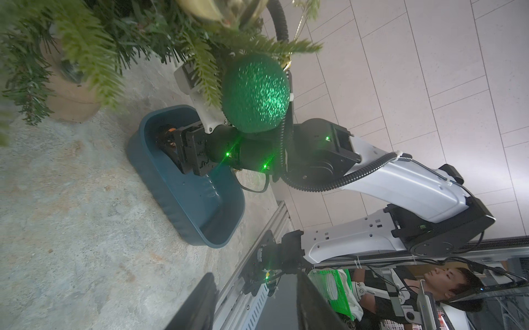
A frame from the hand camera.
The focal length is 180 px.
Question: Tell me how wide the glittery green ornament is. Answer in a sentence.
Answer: I'd say 57 millimeters.

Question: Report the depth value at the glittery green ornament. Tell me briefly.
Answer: About 148 millimeters from the camera.

